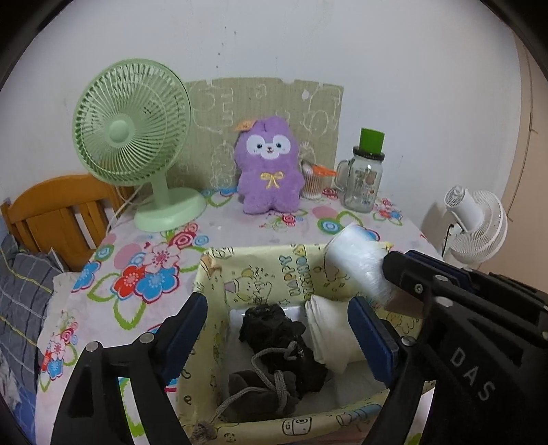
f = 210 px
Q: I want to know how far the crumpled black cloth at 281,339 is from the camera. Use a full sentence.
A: From where the picture was taken, the crumpled black cloth at 281,339 is about 168 millimetres away.
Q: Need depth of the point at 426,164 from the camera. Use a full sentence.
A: The distance from the camera to the point at 426,164 is 540 millimetres.
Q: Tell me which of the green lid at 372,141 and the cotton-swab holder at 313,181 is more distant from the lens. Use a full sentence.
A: Out of the green lid at 372,141 and the cotton-swab holder at 313,181, the one further from the camera is the cotton-swab holder.
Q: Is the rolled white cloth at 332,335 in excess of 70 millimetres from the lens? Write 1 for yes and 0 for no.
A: 1
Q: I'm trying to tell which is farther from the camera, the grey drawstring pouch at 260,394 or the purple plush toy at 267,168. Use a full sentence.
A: Of the pair the grey drawstring pouch at 260,394 and the purple plush toy at 267,168, the one farther out is the purple plush toy.
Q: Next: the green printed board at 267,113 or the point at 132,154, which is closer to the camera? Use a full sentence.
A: Comparing the green printed board at 267,113 with the point at 132,154, the nearer to the camera is the point at 132,154.
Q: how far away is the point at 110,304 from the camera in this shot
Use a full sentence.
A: The point at 110,304 lies at roughly 226 millimetres from the camera.
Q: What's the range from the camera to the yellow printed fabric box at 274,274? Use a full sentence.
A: The yellow printed fabric box at 274,274 appears at a camera distance of 202 millimetres.
